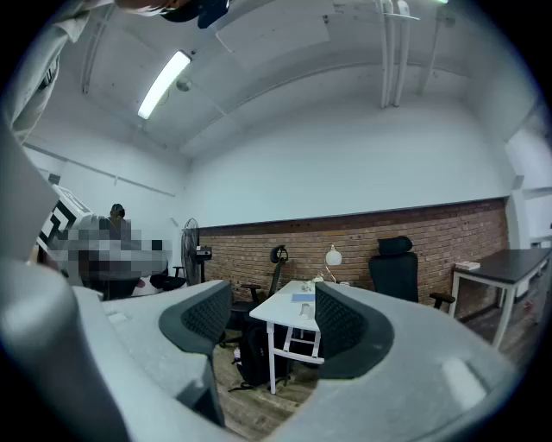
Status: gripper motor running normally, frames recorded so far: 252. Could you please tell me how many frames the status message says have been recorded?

The status message says 252 frames have been recorded so far.

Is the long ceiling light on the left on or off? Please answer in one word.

On

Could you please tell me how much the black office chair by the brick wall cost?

I'm sorry, but the photo can't tell me what the chair cost.

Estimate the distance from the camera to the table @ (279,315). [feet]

~2.1 feet.

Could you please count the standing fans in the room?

There is one standing fan in the room.

